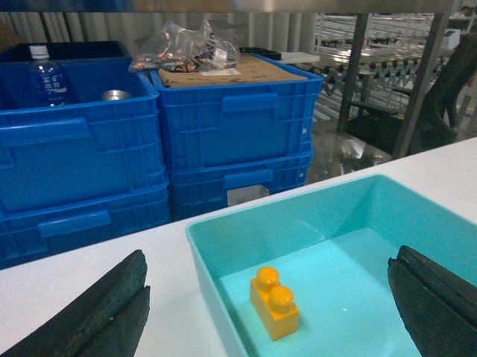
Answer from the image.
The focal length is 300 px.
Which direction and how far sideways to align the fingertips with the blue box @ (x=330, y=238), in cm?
Right by 13 cm
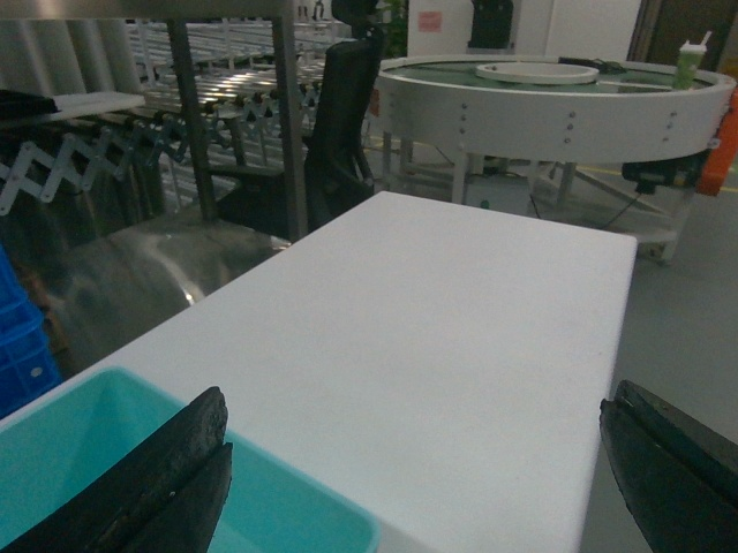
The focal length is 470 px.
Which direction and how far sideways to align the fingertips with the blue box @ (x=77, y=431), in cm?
Left by 22 cm
